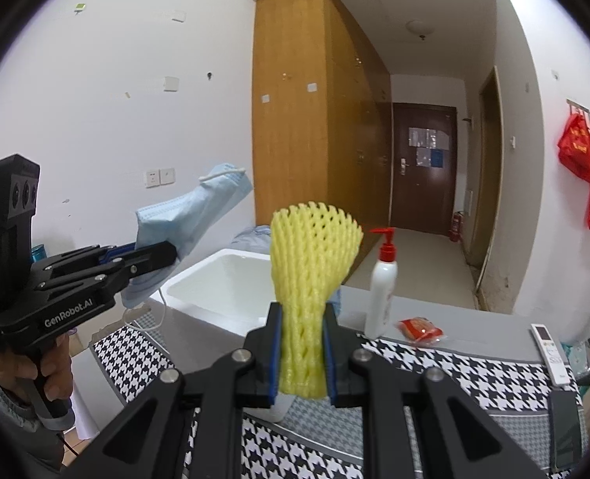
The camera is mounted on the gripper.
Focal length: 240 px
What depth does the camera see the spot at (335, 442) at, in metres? Its depth is about 0.211 m.
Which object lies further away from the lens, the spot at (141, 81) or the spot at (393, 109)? Farther: the spot at (393, 109)
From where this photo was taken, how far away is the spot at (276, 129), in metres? It's about 1.511 m away.
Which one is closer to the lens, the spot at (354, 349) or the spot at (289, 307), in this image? Closer: the spot at (354, 349)
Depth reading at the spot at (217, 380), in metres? Looks like 0.063 m.
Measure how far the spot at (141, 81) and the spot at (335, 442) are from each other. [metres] I'd say 1.470 m.
